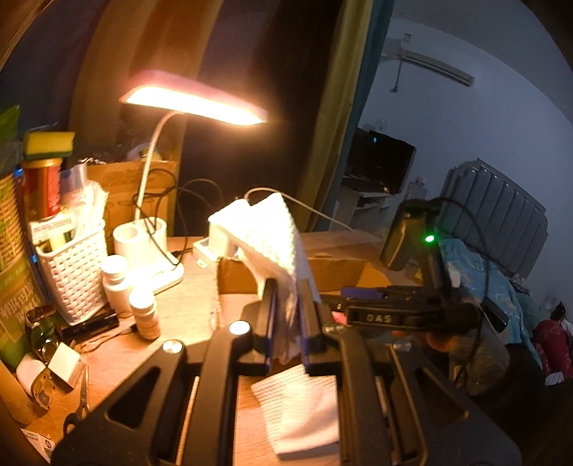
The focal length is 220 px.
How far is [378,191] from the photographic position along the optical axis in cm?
139.7

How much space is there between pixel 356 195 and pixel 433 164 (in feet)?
3.845

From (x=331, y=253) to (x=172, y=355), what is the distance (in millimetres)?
474

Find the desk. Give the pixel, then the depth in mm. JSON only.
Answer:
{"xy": [118, 354], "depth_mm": 169}

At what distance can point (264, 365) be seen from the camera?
68 mm

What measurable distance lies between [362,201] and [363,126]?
3.371 ft

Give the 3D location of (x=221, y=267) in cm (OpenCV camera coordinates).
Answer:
(-8.9, 5.0, 29.8)

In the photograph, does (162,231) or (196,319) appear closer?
(196,319)

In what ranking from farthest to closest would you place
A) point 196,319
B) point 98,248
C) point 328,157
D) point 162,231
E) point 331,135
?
point 328,157, point 331,135, point 162,231, point 196,319, point 98,248

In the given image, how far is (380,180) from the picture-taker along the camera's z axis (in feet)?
5.668

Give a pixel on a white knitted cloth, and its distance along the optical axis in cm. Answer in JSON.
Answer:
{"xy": [266, 229], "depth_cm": 12.6}

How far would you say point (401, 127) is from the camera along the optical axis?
67.81 inches

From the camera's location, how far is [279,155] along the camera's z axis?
1.002 metres

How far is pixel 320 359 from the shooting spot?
2.70 inches

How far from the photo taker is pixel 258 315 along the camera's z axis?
91mm

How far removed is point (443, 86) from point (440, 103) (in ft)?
0.658

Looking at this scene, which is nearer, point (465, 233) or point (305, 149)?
point (305, 149)

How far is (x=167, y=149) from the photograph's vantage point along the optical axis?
36.1 centimetres

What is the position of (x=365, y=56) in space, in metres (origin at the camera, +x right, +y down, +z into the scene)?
(0.422, -0.920, 0.818)
